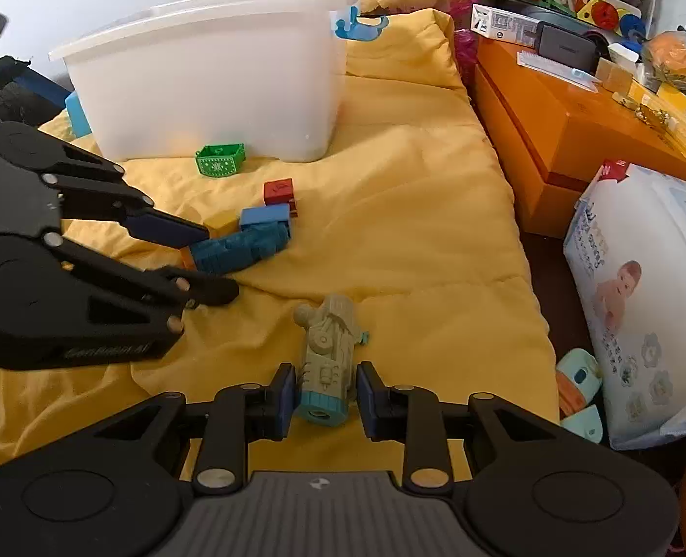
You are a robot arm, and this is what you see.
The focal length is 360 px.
Depth estimate for the orange box near [568, 130], please. (in centimeters) Leave out the unit. 18.3
Please compare the surface at [535, 162] and the surface at [501, 352] and say which is nearer to the camera. surface at [501, 352]
What's the distance to the surface at [373, 236] from the camera position? (in centimeters) Leave out the unit. 21.6
Determine whether the large white plastic bin near [212, 81] is positioned at a distance of less than 50 cm from the camera. True or false? true
Find how much deeper the surface at [407, 183] is than the surface at [598, 393] in this image. (in centimeters) Leave out the unit. 9.2
